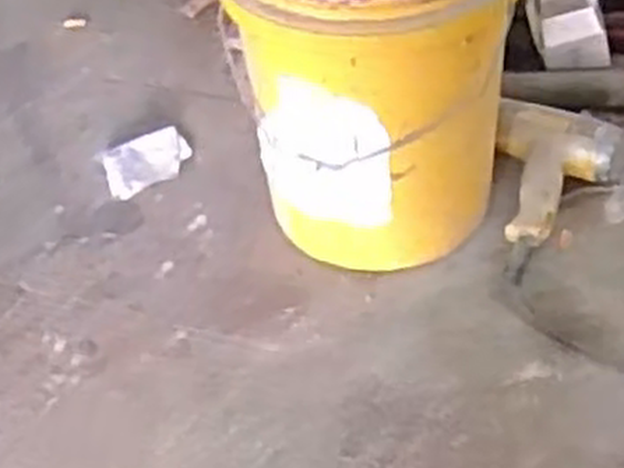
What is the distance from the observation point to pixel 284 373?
110.1cm

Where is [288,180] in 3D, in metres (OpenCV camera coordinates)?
(-0.026, -0.058, 1.151)

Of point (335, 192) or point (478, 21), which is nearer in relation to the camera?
point (478, 21)

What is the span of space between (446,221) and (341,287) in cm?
14.0

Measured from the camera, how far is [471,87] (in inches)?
41.42

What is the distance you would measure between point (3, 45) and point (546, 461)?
3.398 feet

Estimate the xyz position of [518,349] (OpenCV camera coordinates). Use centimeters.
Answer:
(21.6, 12.1, 109.5)

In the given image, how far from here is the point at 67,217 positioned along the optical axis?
130.9 cm

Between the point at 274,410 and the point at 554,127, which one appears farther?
the point at 554,127

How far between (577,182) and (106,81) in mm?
682

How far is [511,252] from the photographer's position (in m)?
1.188

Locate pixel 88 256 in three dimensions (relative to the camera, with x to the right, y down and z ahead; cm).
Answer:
(-26.1, 2.5, 125.5)

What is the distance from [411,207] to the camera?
1.139 meters

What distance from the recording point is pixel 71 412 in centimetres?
109.9

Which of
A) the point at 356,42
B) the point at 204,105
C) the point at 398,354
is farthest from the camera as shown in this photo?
the point at 204,105

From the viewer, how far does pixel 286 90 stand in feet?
3.442

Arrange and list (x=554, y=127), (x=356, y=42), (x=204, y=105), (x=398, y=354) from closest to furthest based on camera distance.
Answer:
(x=356, y=42) → (x=398, y=354) → (x=554, y=127) → (x=204, y=105)

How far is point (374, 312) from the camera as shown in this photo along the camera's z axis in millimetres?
1147

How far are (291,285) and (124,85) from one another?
46.8 centimetres

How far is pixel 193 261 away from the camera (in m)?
1.242

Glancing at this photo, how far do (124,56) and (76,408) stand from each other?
2.085 feet

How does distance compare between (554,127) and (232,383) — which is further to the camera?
(554,127)

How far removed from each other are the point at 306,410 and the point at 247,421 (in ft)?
0.193
